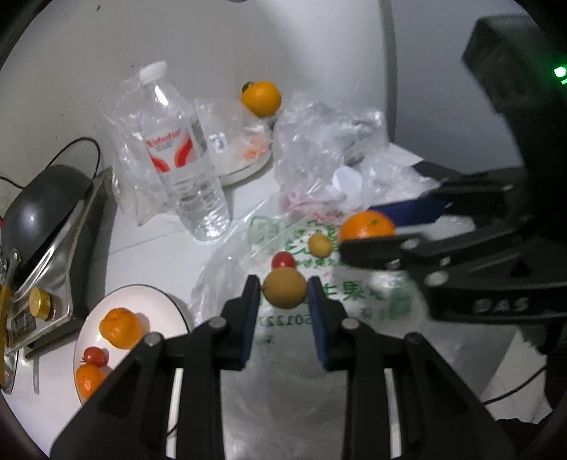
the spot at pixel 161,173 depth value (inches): 8.1
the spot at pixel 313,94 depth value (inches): 22.5
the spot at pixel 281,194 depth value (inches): 9.5
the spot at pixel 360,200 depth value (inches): 9.8
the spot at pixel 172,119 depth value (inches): 6.8
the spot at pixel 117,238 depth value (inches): 12.4
